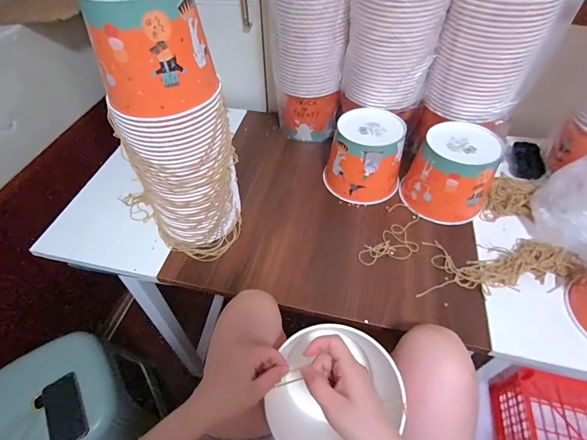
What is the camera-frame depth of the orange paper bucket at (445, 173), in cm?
64.3
